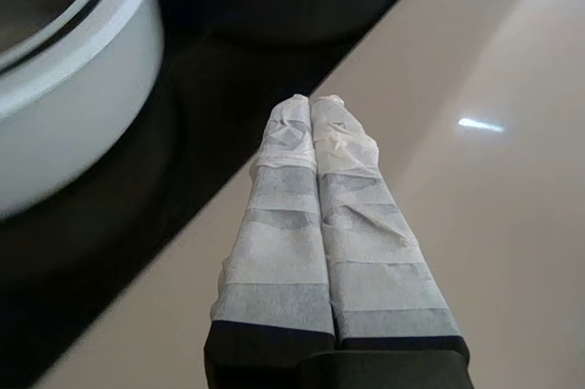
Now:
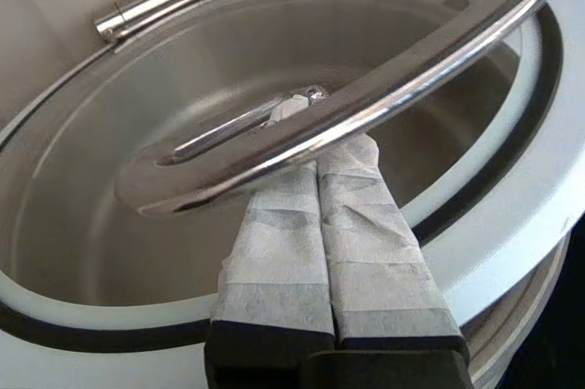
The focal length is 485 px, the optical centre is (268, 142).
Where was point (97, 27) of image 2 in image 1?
out of view
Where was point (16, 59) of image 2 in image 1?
out of view
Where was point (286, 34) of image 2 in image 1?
out of view
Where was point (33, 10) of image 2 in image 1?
out of view
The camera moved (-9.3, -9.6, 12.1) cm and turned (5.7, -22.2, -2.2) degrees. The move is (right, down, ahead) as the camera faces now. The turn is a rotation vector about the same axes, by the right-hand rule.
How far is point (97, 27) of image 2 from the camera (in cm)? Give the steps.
Same point in image 1: out of view, so can't triangulate
Depth by eye ≈ 41.4 cm
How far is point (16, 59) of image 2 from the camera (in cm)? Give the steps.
Same point in image 1: out of view, so can't triangulate
Depth by eye ≈ 40.3 cm
